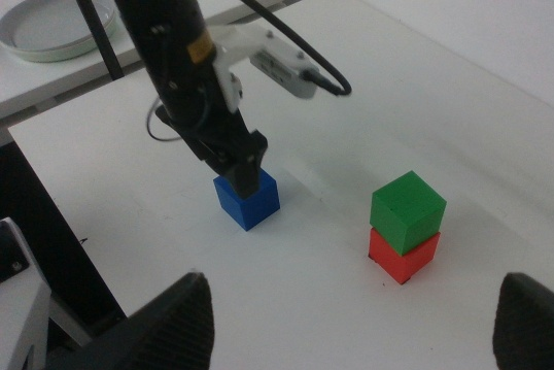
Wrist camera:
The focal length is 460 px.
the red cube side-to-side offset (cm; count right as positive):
+6.7
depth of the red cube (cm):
45.4
